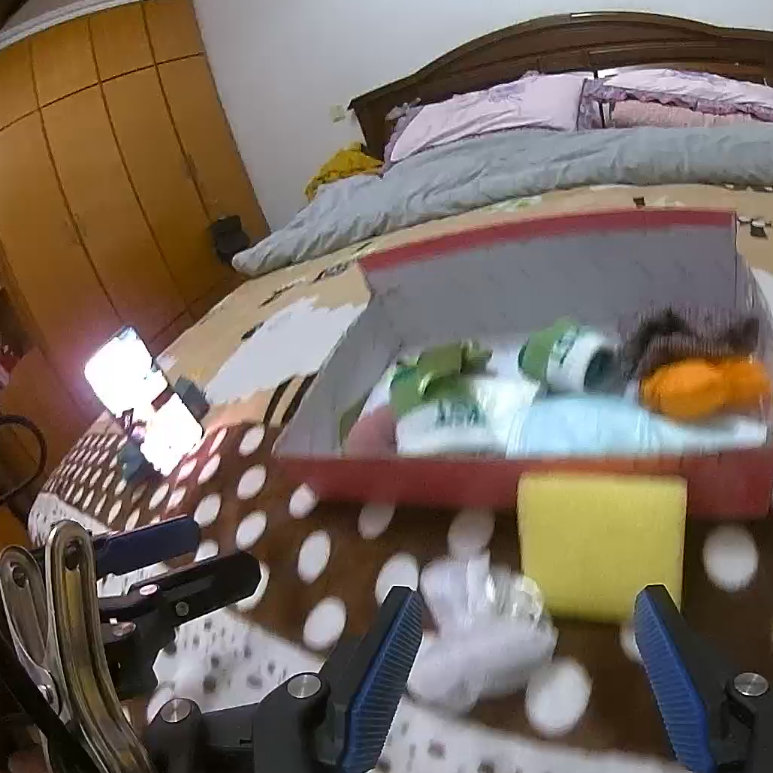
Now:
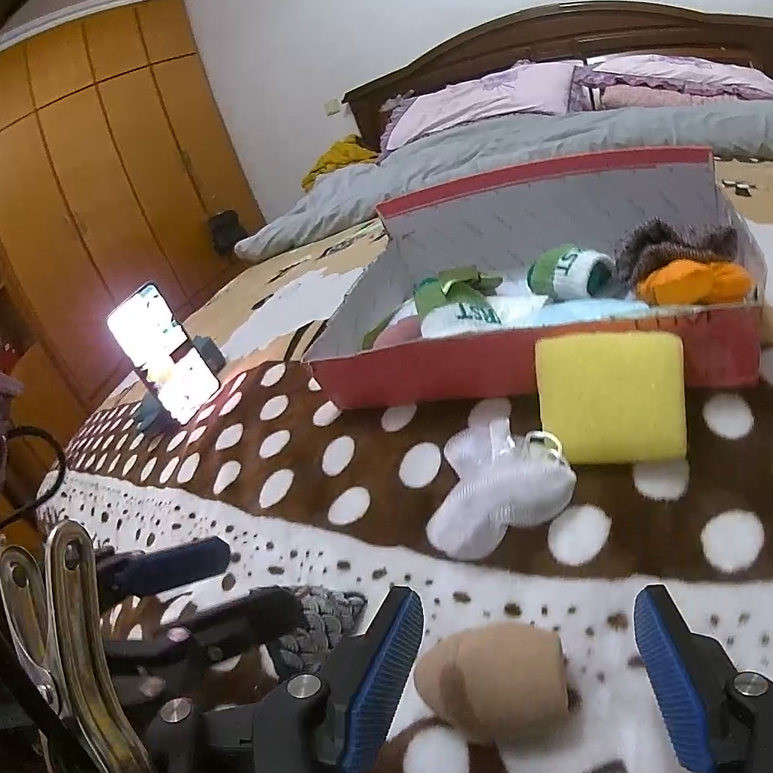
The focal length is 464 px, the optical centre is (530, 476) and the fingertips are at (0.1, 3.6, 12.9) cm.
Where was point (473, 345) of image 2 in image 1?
[452, 467]
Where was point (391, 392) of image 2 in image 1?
[368, 491]
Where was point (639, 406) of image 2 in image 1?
[632, 562]
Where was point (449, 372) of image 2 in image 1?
[427, 483]
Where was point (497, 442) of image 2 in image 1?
[475, 587]
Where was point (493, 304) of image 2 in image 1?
[479, 392]
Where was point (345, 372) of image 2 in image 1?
[318, 470]
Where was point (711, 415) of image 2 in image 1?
[711, 556]
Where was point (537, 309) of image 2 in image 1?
[527, 403]
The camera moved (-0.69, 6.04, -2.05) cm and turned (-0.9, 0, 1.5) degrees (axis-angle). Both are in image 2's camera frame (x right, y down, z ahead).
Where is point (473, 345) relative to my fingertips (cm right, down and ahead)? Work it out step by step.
In image 1: (452, 467)
Lens distortion: small
Without the rotation = (452, 467) rotated by (0.9, 0, -1.5) degrees = (452, 462)
Disparity in y = 462 − 345 = 117 px
Pixels from centre = 462 − 476 = -14 px
Depth = (focal length × move down − pixels from centre × move ahead) / disparity = (464 × 6.04 − (-14) × (-2.05)) / 117 = (2802.56 − 28.7) / 117 = 2773.86 / 117 = 23.7 cm
Right of the camera ≈ -3.0 cm
Down from the camera ≈ -6.9 cm
Offset = (right, down, depth) − fingertips = (-3.0, -6.9, 23.7) − (0.1, 3.6, 12.9) = (-3.1, -10.5, 10.8) cm
Between the fingers? no
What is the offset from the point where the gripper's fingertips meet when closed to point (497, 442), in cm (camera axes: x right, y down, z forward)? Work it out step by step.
In image 1: (475, 587)
Lens distortion: small
Without the rotation = (475, 587) rotated by (0.9, 0, -1.5) degrees = (478, 581)
Disparity in y = 581 − 442 = 139 px
Pixels from centre = 581 − 476 = 105 px
Depth = (focal length × move down − pixels from centre × move ahead) / disparity = (464 × 6.04 − 105 × (-2.05)) / 139 = (2802.56 − (-215.25)) / 139 = 3017.81 / 139 = 21.7 cm
Right of the camera = (x − centre x) × depth / focal length = (497 − 530) × 21.7 / 464 = -1.5 cm
Down from the camera = (y − centre y) × depth / focal length = (442 − 476) × 21.7 / 464 = -1.6 cm
Offset = (right, down, depth) − fingertips = (-1.5, -1.6, 21.7) − (0.1, 3.6, 12.9) = (-1.6, -5.2, 8.8) cm
Between the fingers? no
